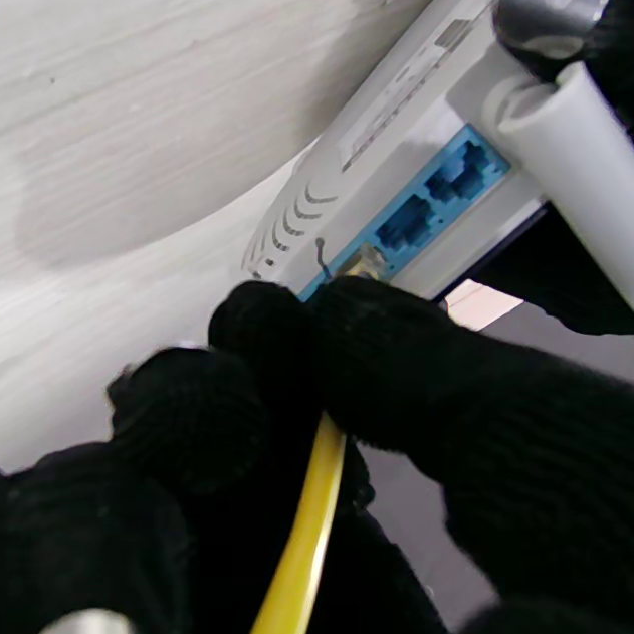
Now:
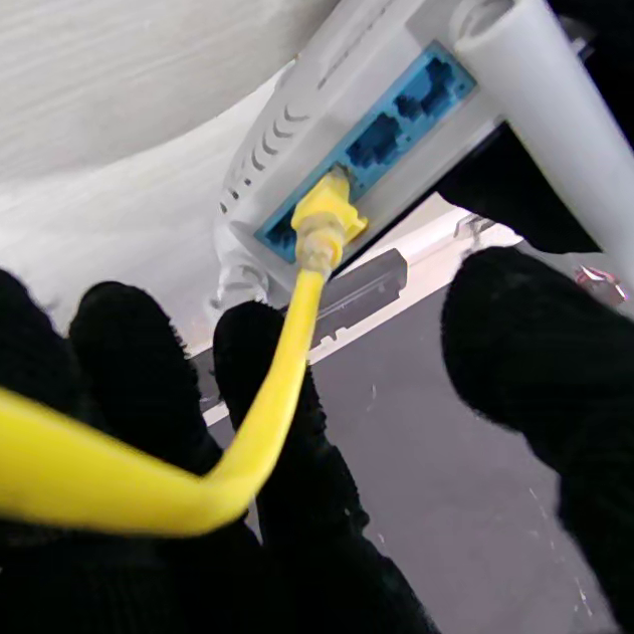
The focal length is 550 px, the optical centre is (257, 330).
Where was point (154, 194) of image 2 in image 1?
[190, 270]
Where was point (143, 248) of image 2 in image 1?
[181, 315]
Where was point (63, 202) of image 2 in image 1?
[104, 289]
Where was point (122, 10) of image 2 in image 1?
[152, 130]
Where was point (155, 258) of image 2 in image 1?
[194, 322]
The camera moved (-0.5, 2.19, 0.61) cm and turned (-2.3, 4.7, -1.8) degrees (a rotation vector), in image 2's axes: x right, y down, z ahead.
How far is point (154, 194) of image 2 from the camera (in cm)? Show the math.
Same point in image 1: (190, 270)
Lens distortion: small
Without the rotation = (190, 270) rotated by (2.3, -4.7, 1.8) degrees = (145, 244)
Shift in y = 244 - 194 = 50 px
Pixels from centre = 244 - 330 = -86 px
Depth = (focal length * move down - pixels from centre * move ahead) / shift = (550 * 2.19 - (-86) * 0.61) / 50 = (1204.5 - (-52.46)) / 50 = 1256.96 / 50 = 25.1 cm
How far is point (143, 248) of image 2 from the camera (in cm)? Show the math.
Same point in image 1: (181, 315)
Lens distortion: small
Without the rotation = (181, 315) rotated by (2.3, -4.7, 1.8) degrees = (135, 289)
Shift in y = 289 - 248 = 41 px
Pixels from centre = 289 - 330 = -41 px
Depth = (focal length * move down - pixels from centre * move ahead) / shift = (550 * 2.19 - (-41) * 0.61) / 41 = (1204.5 - (-25.01)) / 41 = 1229.51 / 41 = 30.0 cm
